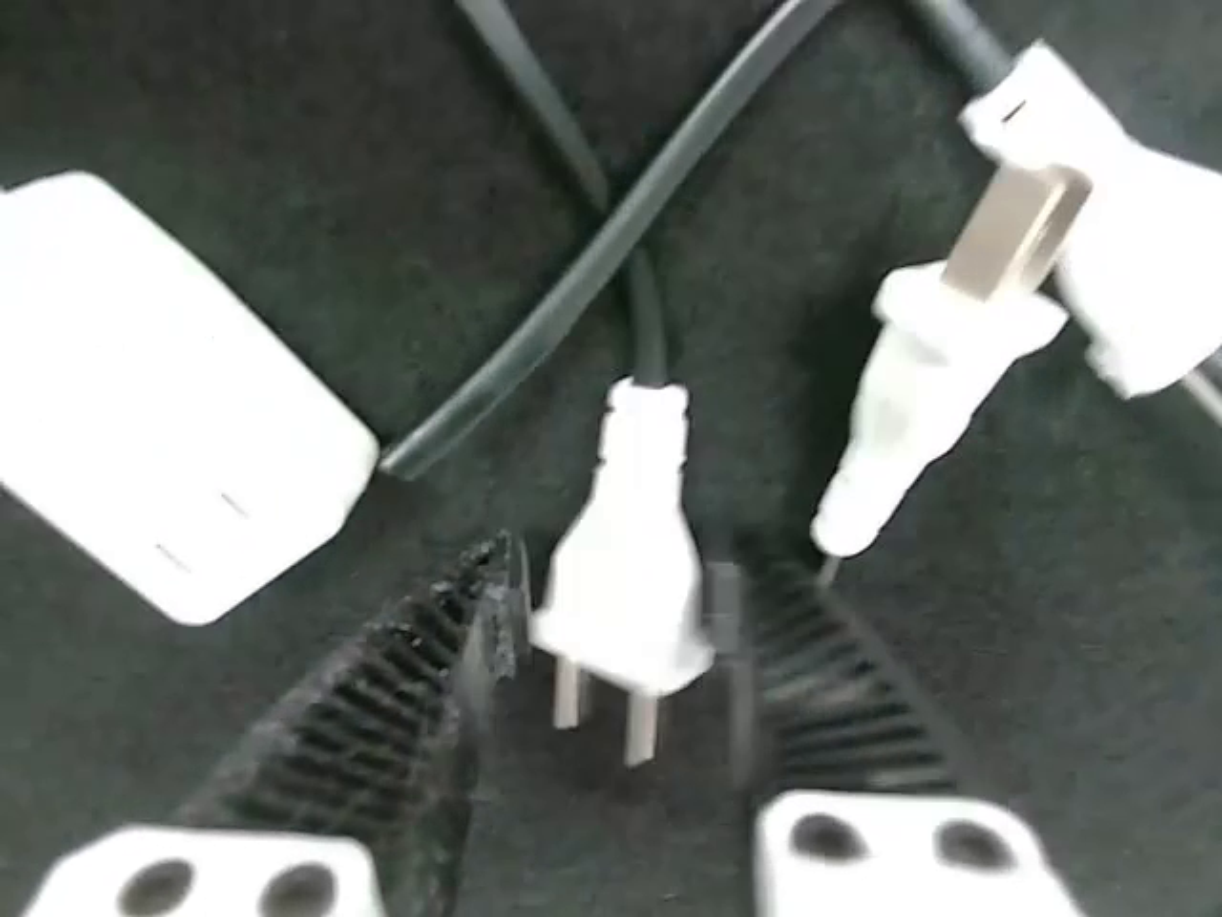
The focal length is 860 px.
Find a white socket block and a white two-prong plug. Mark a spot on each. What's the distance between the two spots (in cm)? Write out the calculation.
White socket block: pixel (174, 392), depth ≈ 9.6 cm
White two-prong plug: pixel (621, 602), depth ≈ 11.9 cm
Difference across the image ≈ 5.7 cm
Depth difference = 11.9 - 9.6 = 2.3 cm
Distance = √(difference across the image² + depth difference²) = √(5.7² + 2.3²) = 6.1 cm
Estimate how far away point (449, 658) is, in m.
0.101
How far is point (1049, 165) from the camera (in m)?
0.096
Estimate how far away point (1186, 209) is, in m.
0.098
